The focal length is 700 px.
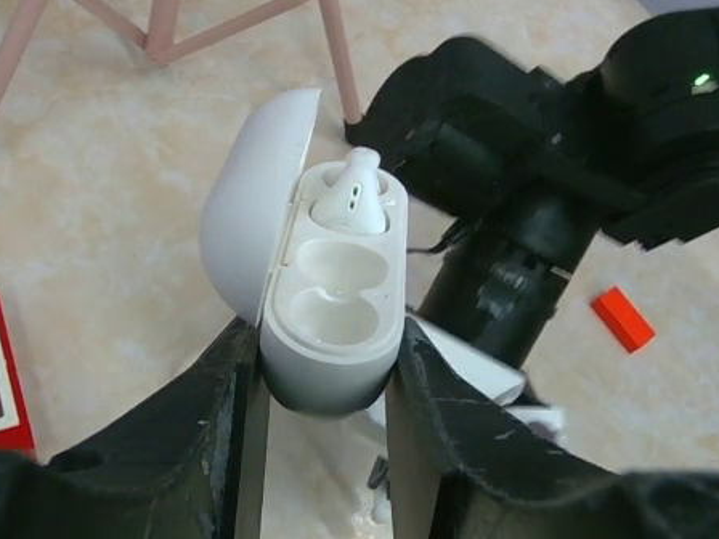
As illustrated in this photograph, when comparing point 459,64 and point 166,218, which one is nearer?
point 459,64

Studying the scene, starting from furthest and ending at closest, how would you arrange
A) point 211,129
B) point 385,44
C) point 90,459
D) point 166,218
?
point 385,44, point 211,129, point 166,218, point 90,459

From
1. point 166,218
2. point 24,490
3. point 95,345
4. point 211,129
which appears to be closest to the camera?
point 24,490

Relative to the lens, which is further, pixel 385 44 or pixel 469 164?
pixel 385 44

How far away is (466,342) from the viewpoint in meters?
0.313

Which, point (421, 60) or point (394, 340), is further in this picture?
point (421, 60)

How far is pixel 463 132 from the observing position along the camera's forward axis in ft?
0.898

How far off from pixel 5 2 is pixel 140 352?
1.018ft

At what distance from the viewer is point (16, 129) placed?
1.549 ft

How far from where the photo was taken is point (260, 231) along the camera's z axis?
111 mm

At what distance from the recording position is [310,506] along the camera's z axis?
42.3 centimetres

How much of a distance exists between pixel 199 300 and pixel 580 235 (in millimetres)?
256

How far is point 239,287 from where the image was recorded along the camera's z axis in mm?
111

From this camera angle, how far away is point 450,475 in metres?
0.070

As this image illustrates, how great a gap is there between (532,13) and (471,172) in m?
0.552

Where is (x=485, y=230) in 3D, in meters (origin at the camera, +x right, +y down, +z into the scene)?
(0.056, -0.018, 0.317)

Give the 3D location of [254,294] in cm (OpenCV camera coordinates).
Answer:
(-1.7, 0.4, 11.1)

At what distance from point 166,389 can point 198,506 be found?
3.4 centimetres

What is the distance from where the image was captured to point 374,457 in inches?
17.83

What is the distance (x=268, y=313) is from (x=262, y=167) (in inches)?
0.99

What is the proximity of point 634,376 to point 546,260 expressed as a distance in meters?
0.297

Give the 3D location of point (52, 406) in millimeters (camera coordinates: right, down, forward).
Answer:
(-179, 80, 396)

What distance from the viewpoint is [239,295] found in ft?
0.365
